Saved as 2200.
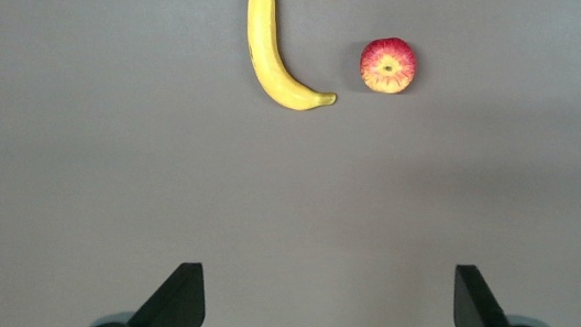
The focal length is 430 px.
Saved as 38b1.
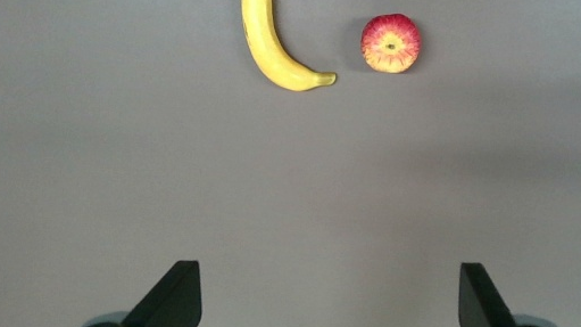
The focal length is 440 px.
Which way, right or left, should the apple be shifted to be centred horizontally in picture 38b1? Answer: left
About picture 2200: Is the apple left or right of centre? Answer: right
